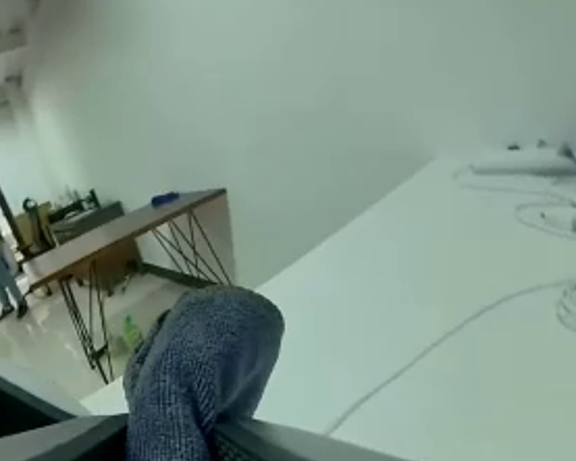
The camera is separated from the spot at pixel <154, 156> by 6 feet.
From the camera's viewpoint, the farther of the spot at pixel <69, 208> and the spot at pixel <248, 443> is the spot at pixel <69, 208>.
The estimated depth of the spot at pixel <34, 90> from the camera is 9 feet.
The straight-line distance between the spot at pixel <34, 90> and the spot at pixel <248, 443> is 13 feet.
